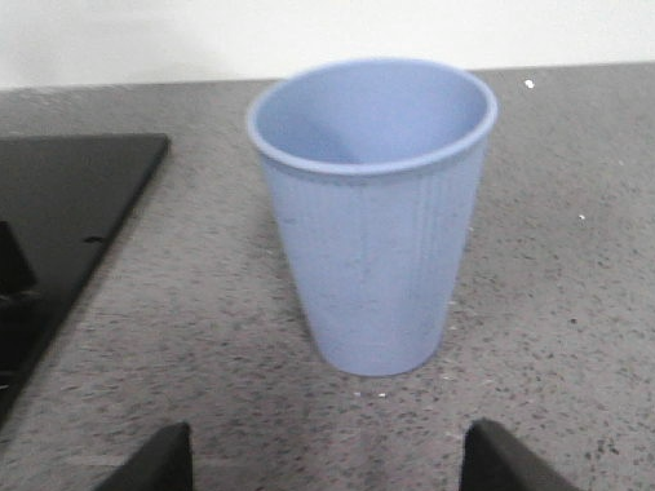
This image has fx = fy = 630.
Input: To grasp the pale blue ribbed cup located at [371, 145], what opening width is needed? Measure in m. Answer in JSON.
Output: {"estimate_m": 0.070}
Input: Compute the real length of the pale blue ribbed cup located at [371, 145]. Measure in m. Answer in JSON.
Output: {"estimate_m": 0.114}
